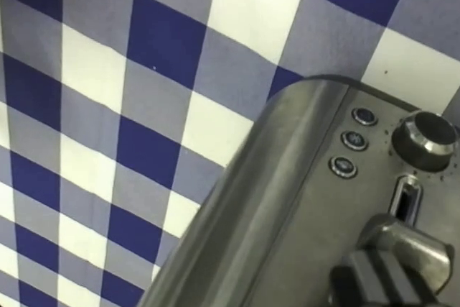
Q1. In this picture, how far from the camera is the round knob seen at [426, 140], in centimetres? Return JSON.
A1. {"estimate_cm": 22.3}

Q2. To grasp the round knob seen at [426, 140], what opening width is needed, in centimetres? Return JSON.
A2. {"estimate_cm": 2.6}

